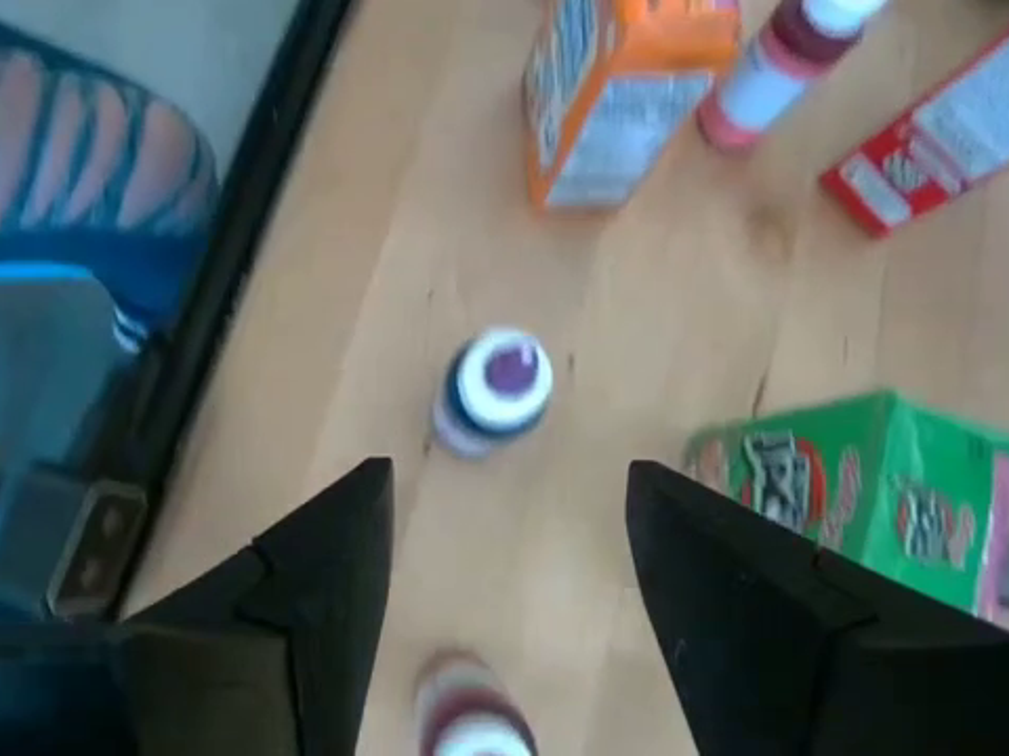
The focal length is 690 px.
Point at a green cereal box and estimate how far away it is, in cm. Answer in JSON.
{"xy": [856, 494], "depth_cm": 18.8}
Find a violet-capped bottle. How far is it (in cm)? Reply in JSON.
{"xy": [499, 389], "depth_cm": 20.0}
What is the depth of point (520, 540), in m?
0.288
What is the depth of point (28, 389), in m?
1.050
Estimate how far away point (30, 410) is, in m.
1.044
